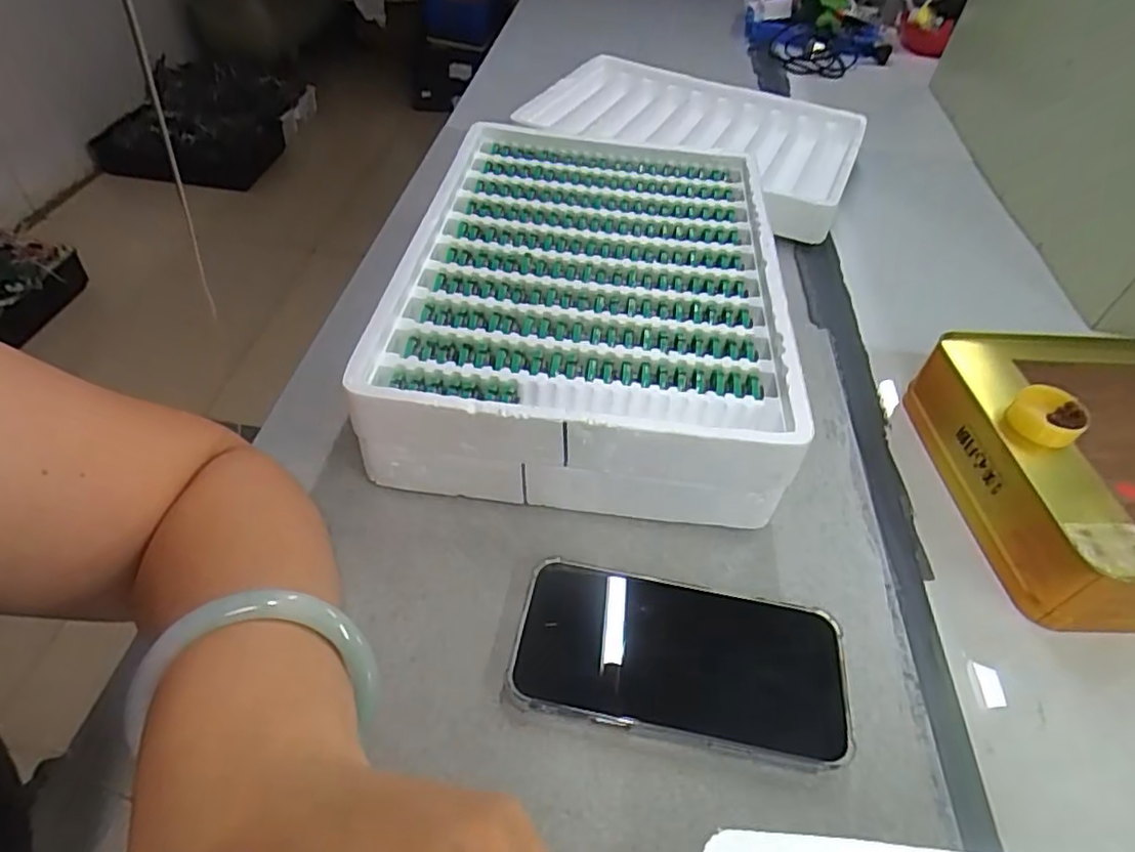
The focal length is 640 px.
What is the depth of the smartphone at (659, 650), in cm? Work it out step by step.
Edge pixels: (517, 632), (847, 699)
Real size across the view ≈ 16.9 cm
Size in pixels = sqrt((847 - 517)^2 + (699 - 632)^2) = 337 px
Distance from the camera = focal length * real size / size in pixels = 640 * 16.9 / 337 = 32.1 cm
